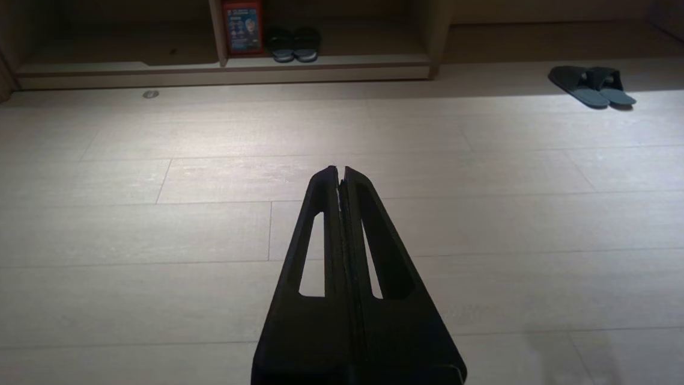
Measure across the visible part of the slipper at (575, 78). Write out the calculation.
Actual size ≈ 23.3 cm
Edges: (557, 66), (609, 101)
Apparent size = √((609 − 557)² + (101 − 66)²) = 63 px
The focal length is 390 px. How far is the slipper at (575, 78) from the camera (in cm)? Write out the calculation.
Depth = focal length × actual size / apparent size = 390 × 23.3 / 63 = 144.2 cm
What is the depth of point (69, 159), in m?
1.206
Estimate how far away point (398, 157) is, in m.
1.196
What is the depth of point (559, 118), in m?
1.333
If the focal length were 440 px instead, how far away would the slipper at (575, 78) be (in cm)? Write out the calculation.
Depth = focal length × actual size / apparent size = 440 × 23.3 / 63 = 162.7 cm
